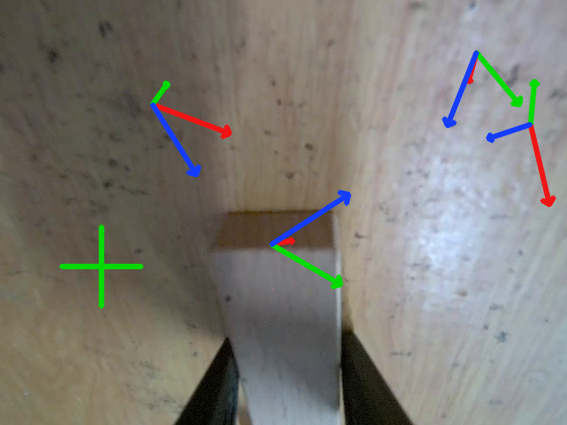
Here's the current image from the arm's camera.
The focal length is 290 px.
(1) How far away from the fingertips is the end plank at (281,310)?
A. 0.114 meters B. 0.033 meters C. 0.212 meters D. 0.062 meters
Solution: B
